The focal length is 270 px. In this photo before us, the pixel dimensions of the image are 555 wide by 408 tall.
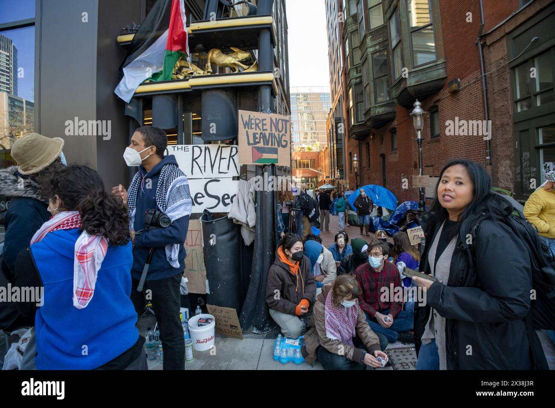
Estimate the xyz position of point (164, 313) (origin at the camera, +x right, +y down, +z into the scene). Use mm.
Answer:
(-986, 949, 2352)

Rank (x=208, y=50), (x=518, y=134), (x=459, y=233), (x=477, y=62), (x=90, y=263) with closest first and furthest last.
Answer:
(x=90, y=263)
(x=459, y=233)
(x=208, y=50)
(x=518, y=134)
(x=477, y=62)

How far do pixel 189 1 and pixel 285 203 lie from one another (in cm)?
577

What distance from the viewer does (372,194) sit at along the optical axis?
11.5 m

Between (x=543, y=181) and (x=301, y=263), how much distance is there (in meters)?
7.80

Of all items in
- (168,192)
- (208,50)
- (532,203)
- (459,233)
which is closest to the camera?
(459,233)

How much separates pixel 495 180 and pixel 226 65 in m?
9.03

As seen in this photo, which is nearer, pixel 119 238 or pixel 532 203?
pixel 119 238

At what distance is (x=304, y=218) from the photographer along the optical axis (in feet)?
29.2

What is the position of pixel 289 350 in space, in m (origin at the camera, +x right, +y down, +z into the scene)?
(0.14, 1.78, 3.28)

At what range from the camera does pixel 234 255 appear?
13.3ft

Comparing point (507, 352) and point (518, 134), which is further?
point (518, 134)

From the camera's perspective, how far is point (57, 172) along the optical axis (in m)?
1.55

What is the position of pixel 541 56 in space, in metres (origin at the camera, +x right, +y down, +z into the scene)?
(6.89, -3.85, 7.06)

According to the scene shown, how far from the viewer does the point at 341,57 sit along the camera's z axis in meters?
29.8

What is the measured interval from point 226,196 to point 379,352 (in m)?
2.92

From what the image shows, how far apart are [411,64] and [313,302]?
1255 cm

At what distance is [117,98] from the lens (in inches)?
188

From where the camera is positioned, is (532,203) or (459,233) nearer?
(459,233)

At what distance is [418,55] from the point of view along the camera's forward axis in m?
12.2

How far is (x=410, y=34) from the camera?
1229 centimetres

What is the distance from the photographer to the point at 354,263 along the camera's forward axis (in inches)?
188
